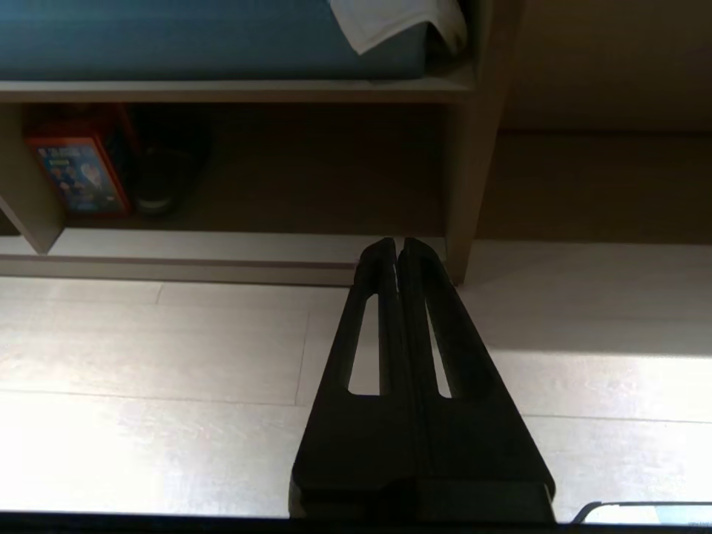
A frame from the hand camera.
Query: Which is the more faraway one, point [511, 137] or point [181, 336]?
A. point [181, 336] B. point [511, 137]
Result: B. point [511, 137]
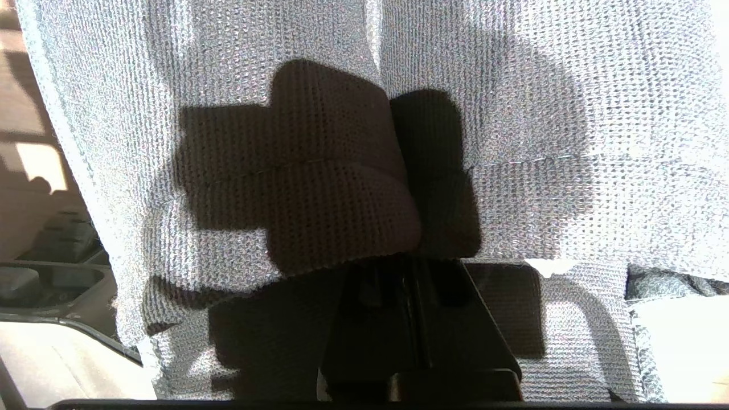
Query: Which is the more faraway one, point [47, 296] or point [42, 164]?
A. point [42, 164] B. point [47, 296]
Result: A. point [42, 164]
